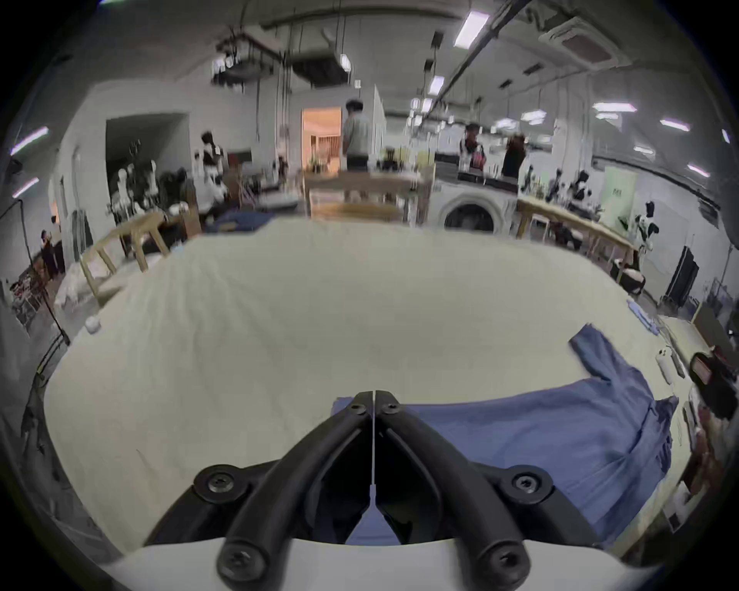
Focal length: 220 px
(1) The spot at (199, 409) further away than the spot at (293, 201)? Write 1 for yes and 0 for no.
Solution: 0
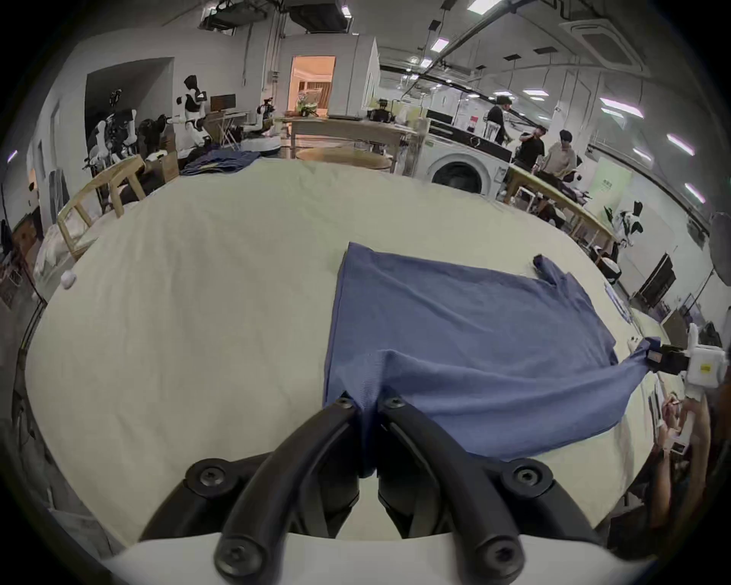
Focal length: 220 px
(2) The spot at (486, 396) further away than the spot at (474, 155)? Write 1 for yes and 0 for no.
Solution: 0
